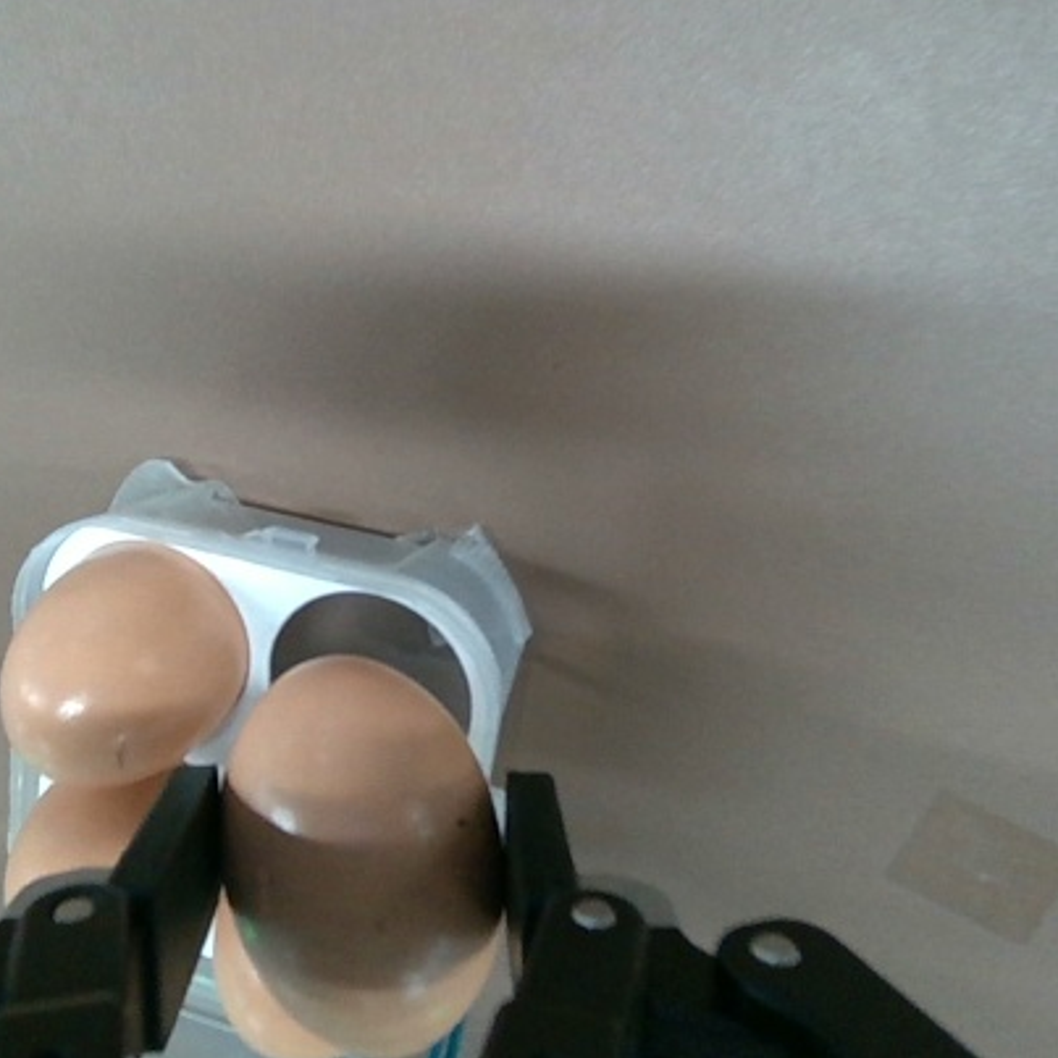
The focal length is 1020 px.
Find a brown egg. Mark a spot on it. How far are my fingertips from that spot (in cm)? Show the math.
Where the fingertips would meet: at (367, 828), depth ≈ 16.4 cm
Brown egg: at (127, 657), depth ≈ 18.1 cm
Ahead = object depth - fingertip depth = 18.1 - 16.4 = 1.7 cm
Right of the fingertips ≈ -4.4 cm
Down from the fingertips ≈ -2.4 cm
Total distance = sqrt(ahead^2 + right^2 + down^2) = sqrt(1.7^2 + (-4.4)^2 + (-2.4)^2) = 5.3 cm
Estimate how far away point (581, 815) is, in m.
0.222
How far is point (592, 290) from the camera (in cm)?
19.8
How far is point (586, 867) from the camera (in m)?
0.224
